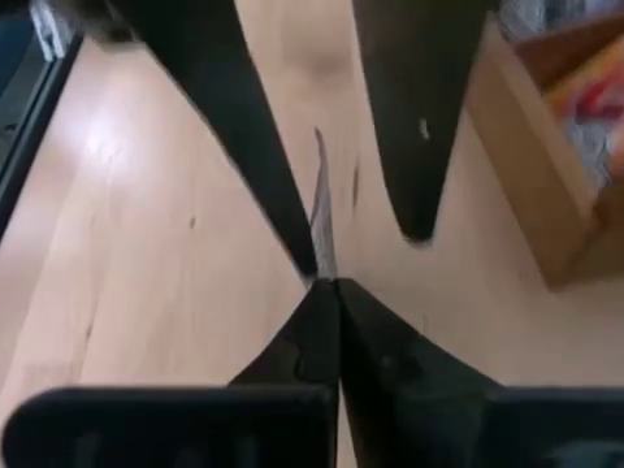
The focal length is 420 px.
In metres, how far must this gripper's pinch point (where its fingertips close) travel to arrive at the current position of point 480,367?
0.083

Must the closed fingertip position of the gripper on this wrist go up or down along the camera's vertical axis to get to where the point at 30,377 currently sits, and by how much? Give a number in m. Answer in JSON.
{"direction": "down", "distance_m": 0.054}

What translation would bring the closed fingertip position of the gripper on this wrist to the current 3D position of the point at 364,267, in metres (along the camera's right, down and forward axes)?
(0.019, -0.004, 0.081)

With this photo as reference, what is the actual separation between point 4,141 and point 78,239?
0.141 m

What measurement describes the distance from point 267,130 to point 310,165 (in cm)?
13.8

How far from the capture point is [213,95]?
0.083m

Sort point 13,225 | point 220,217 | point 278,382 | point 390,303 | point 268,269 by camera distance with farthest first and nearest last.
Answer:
point 13,225, point 220,217, point 268,269, point 390,303, point 278,382

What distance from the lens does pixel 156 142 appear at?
26.7cm

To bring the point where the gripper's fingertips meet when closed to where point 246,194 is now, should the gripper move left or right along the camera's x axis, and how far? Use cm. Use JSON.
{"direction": "left", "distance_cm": 4.1}

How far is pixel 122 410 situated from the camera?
3.3 centimetres

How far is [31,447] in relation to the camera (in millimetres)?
34

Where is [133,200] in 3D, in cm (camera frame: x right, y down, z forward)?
(-10.8, -2.0, 24.7)

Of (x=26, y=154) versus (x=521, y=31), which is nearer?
(x=521, y=31)

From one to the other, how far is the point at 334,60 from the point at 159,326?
186 millimetres

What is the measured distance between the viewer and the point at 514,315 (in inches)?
6.52

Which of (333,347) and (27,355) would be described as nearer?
(333,347)

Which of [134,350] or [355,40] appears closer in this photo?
[134,350]

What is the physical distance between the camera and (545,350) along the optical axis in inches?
6.19

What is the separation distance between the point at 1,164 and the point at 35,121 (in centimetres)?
4.2

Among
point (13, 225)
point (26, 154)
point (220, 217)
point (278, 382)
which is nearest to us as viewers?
point (278, 382)

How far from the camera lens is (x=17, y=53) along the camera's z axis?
1.191 m

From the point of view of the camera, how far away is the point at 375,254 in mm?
192

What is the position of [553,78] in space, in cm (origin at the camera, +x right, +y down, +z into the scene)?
(10.1, -6.5, 18.1)

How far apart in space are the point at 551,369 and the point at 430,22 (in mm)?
128

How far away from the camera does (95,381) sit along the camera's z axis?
19.4 centimetres

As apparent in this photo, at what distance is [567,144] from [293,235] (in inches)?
3.86

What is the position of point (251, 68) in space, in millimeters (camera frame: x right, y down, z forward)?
(-12, -33, 83)
